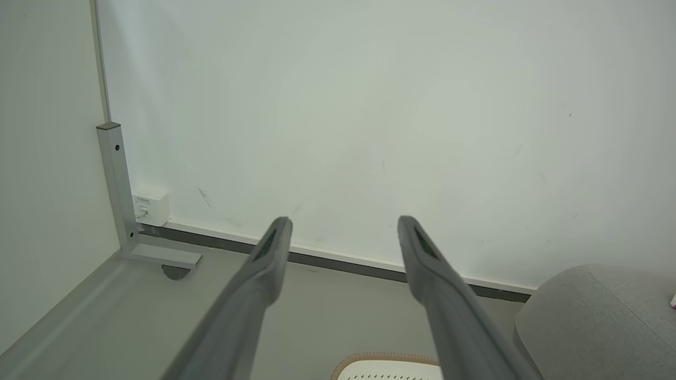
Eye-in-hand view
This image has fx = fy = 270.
- the spot at pixel column 460, row 110/the spot at pixel column 69, row 147 closer to camera: the spot at pixel column 69, row 147
